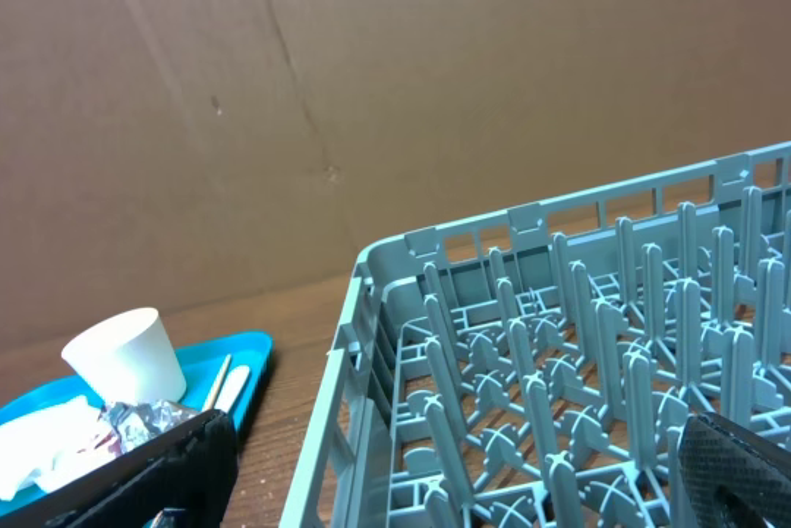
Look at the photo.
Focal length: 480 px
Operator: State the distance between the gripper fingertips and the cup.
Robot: around 0.406 m
